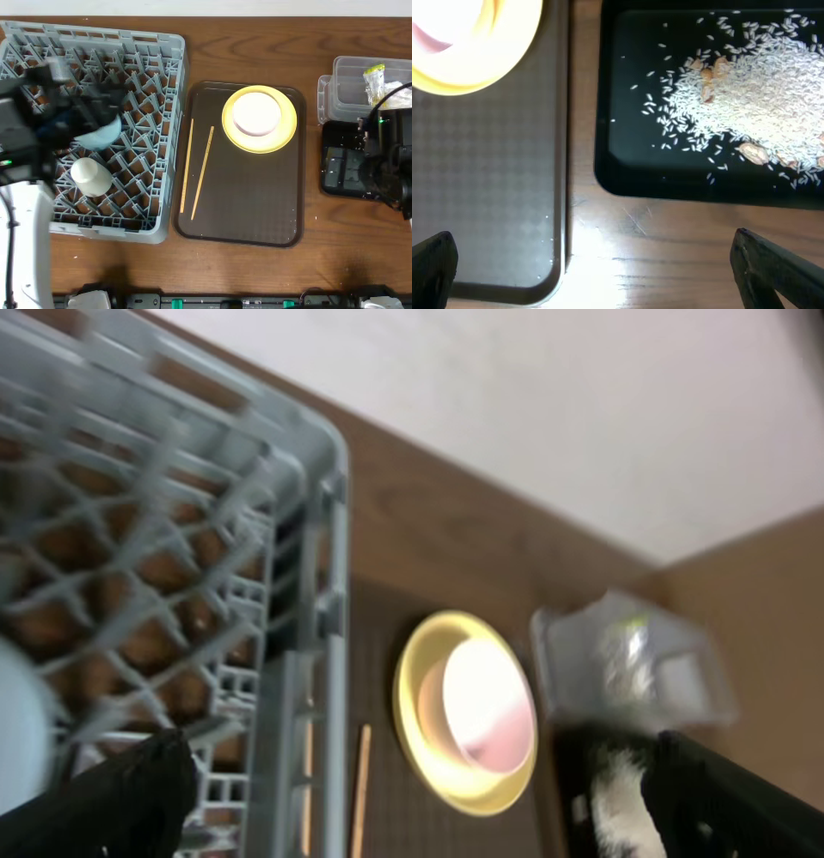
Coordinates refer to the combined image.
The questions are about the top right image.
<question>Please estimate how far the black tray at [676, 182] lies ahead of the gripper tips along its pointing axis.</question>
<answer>Close to 16.8 cm.</answer>
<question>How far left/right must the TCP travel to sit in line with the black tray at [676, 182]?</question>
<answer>Roughly 8.7 cm right.</answer>
